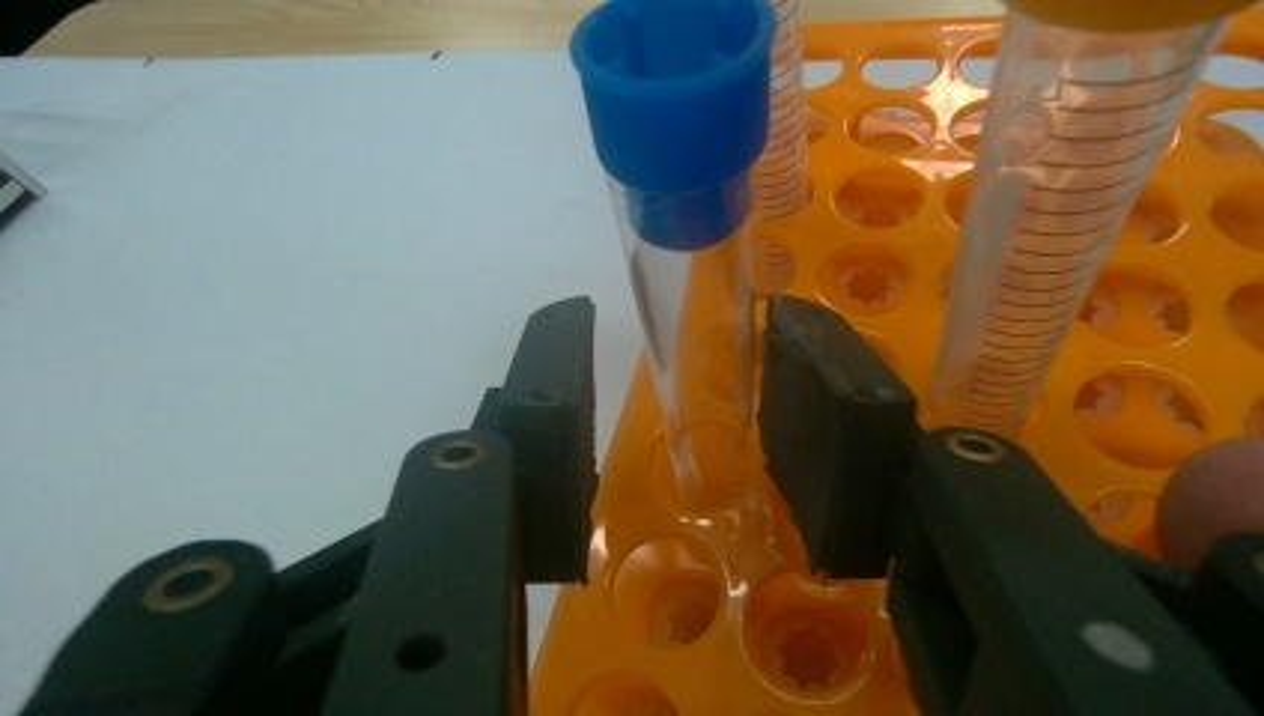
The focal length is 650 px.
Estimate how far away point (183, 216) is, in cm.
27.7
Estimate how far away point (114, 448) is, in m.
0.21
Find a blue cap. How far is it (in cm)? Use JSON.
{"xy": [669, 55], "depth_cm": 5.5}
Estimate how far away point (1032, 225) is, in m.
0.07
